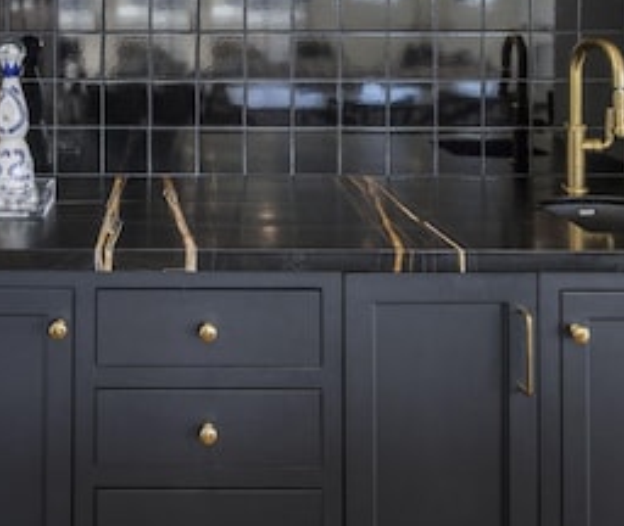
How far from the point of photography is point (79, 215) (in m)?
2.06

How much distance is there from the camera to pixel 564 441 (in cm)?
192

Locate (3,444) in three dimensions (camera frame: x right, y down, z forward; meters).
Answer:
(-0.52, 0.31, 1.79)

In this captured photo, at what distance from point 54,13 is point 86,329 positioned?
97 cm

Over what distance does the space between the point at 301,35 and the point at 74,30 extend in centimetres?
54

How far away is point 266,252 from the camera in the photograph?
1.78 meters

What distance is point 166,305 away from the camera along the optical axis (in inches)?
70.7

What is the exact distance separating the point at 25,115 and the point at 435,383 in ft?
3.01

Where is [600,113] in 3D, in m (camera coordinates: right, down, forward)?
(0.67, -0.36, 2.60)

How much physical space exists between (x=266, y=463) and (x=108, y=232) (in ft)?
1.60

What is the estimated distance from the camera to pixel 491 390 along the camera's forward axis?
1893mm

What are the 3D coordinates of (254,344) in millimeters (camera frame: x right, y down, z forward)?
(-100, 136, 1823)

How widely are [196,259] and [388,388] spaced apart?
396 mm

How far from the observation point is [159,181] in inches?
96.8

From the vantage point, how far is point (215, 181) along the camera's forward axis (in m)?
2.47

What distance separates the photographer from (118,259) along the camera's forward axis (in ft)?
5.76

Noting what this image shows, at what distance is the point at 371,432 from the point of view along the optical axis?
187 centimetres

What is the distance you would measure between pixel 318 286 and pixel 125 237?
350 mm
